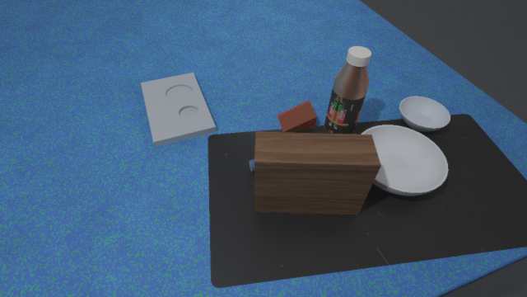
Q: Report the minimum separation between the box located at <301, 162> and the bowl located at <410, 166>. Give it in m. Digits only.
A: 0.009
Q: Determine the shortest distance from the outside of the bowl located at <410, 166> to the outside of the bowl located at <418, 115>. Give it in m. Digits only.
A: 0.030
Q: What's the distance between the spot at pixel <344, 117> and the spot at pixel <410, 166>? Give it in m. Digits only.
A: 0.125
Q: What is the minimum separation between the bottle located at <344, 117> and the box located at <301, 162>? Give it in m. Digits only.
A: 0.085
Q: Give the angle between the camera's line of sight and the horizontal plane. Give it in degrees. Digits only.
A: 48
